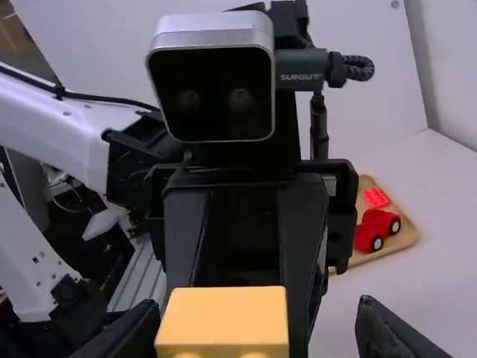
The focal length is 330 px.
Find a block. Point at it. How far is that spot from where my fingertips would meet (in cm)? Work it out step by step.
Where the fingertips would meet: pixel (257, 315), depth ≈ 9.5 cm
Block: pixel (222, 333), depth ≈ 7.8 cm
Forward = object depth − fingertip depth = 7.8 − 9.5 = -1.7 cm
Right of the fingertips ≈ -0.8 cm
Down from the fingertips ≈ -0.2 cm
Straight-line distance = √(forward² + right² + down²) = √((-1.7)² + (-0.8)² + (-0.2)²) = 1.9 cm
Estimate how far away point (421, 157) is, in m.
0.732
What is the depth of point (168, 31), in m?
0.105
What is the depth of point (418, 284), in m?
0.453
